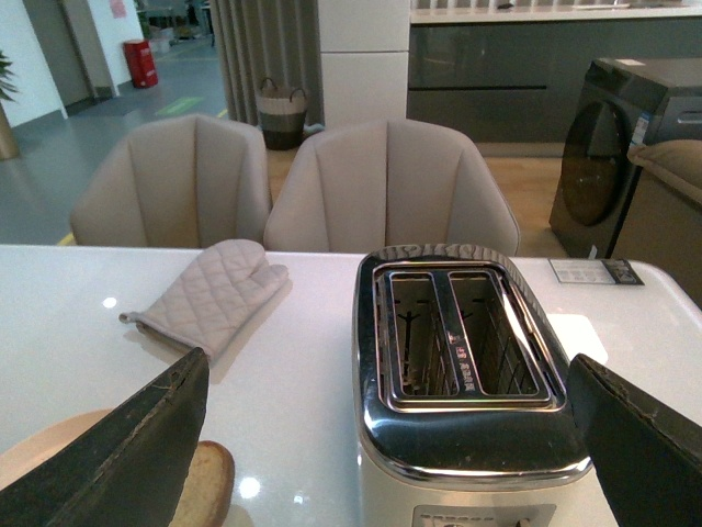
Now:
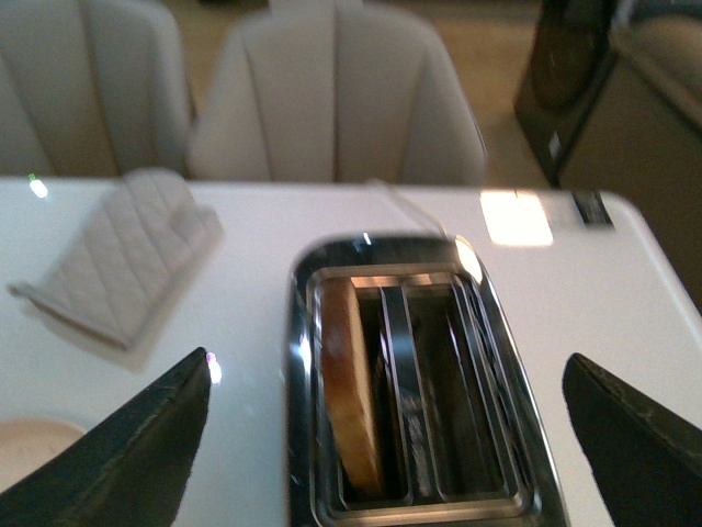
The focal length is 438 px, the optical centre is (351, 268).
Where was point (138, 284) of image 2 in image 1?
[223, 315]
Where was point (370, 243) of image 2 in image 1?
[419, 248]
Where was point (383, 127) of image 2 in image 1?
[427, 213]
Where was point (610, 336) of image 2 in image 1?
[651, 371]
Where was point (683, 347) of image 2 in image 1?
out of view
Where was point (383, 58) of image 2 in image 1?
[426, 158]
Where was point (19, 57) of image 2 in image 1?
[144, 166]
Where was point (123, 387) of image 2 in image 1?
hidden
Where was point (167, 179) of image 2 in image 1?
[248, 245]
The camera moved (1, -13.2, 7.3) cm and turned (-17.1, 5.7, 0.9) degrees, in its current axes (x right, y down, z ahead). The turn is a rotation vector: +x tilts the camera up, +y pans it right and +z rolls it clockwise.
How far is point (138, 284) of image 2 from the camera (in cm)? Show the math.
Match in image 1: (223, 315)
Lens distortion: small
With the camera's turn undone = (223, 315) rotated by (17.1, -5.7, -0.9) degrees = (172, 185)
Parallax in y = 185 - 284 = -99 px
Pixels from centre = 185 - 268 = -83 px
Depth = (focal length · move down - pixels from centre · move ahead) / parallax = (438 · (-13.2) - (-83) · 7.3) / (-99) = (-5781.6 - (-605.9)) / (-99) = -5175.7 / (-99) = 52.3 cm
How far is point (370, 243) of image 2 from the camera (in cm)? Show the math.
Match in image 1: (419, 248)
Lens distortion: small
With the camera's turn undone = (419, 248) rotated by (17.1, -5.7, -0.9) degrees = (376, 111)
Parallax in y = 111 - 243 = -132 px
Pixels from centre = 111 - 268 = -157 px
Depth = (focal length · move down - pixels from centre · move ahead) / parallax = (438 · (-13.2) - (-157) · 7.3) / (-132) = (-5781.6 - (-1146.1)) / (-132) = -4635.5 / (-132) = 35.1 cm
